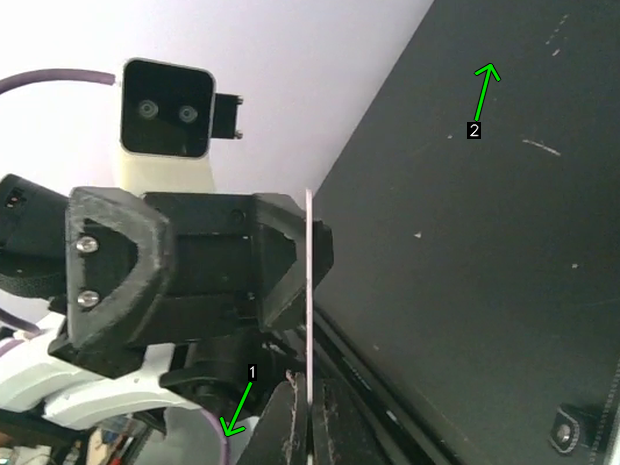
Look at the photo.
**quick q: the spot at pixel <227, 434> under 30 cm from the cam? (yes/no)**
no

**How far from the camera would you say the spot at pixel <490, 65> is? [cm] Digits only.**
47.7

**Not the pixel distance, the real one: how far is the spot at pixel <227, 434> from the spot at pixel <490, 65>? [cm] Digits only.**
49.7

